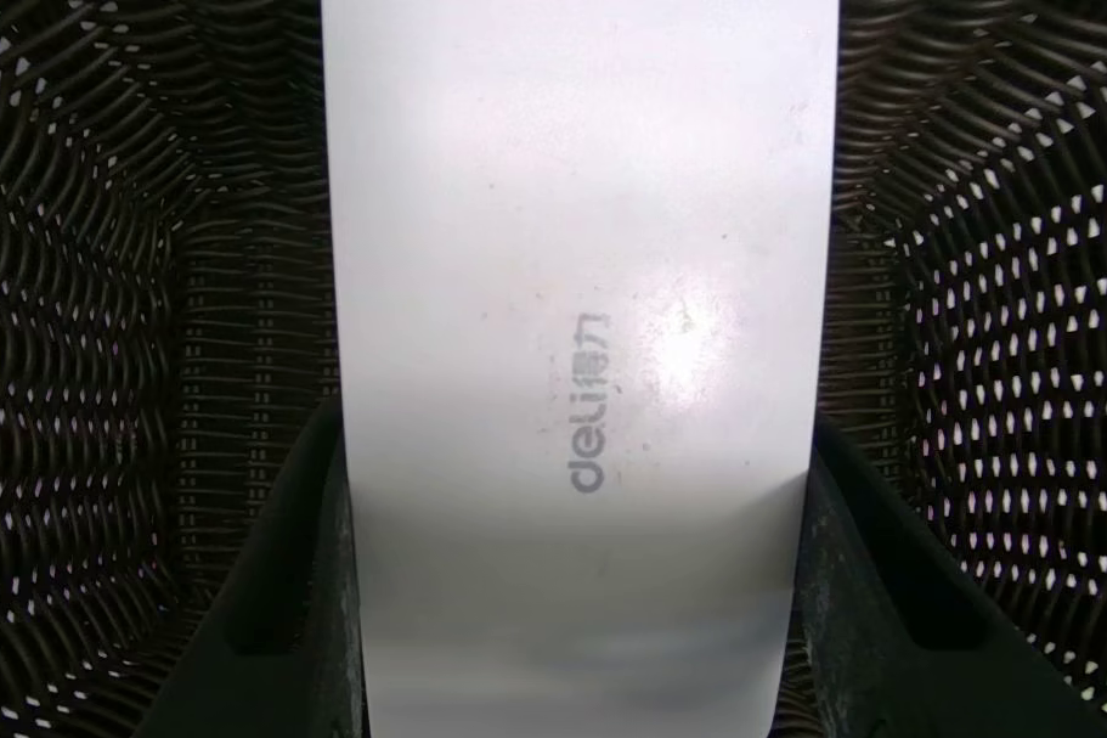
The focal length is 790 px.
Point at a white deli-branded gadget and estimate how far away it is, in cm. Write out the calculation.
Location: (580, 141)
Endpoints: (344, 401), (813, 401)
Span in the image = 813 - 344 = 469 px
Physical span ≈ 6.5 cm
Depth = focal length * physical span / span in the image = 790 * 6.5 / 469 = 10.9 cm
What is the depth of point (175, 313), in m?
0.241
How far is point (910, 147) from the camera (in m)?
0.222
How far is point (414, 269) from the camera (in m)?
0.103
